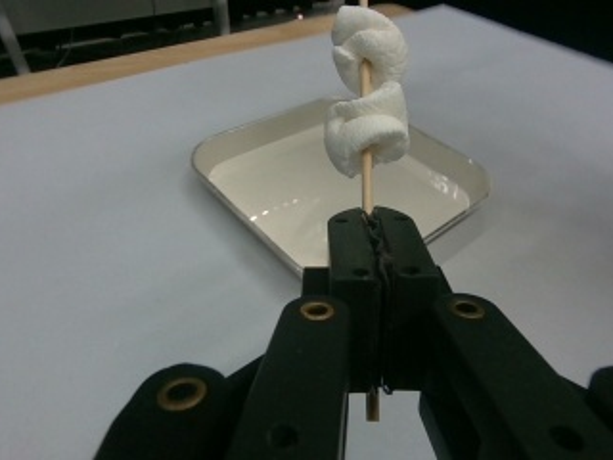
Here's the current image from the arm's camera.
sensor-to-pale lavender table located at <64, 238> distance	238 mm.
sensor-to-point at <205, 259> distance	229 mm.
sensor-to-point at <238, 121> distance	335 mm.
